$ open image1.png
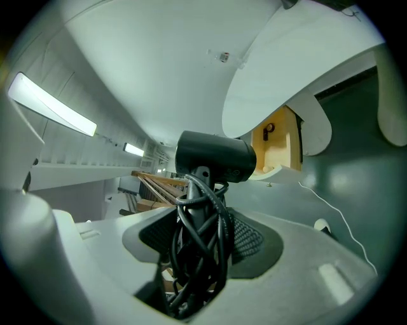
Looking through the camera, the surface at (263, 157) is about 0.49 metres away.
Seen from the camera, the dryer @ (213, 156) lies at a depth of 0.12 metres.
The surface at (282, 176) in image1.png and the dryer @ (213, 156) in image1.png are 0.31 metres apart.
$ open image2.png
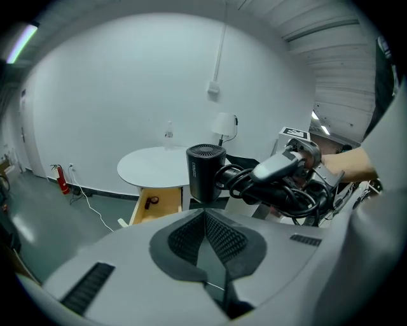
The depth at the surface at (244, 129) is 0.94 metres.
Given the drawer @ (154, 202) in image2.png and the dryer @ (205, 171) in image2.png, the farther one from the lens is the drawer.
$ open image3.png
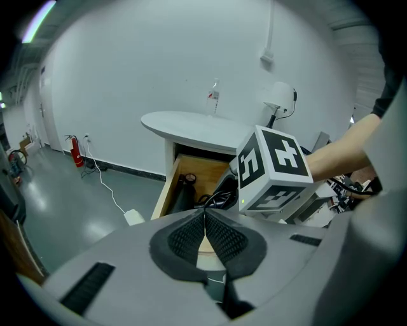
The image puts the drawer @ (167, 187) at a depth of 0.22 metres.
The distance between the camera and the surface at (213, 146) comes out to 0.18 metres.
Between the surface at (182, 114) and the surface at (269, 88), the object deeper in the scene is the surface at (269, 88).
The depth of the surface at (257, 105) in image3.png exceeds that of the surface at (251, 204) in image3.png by 0.52 metres.
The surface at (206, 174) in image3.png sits 0.41 metres from the camera.
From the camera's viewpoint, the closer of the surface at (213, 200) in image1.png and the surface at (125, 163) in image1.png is the surface at (213, 200) in image1.png.
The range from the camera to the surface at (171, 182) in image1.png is 2.90 metres.
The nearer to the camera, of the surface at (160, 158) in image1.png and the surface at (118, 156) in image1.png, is the surface at (118, 156) in image1.png.
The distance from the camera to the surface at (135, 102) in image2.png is 0.64 metres.
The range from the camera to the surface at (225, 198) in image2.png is 1.31 metres.
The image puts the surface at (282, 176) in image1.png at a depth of 0.28 metres.
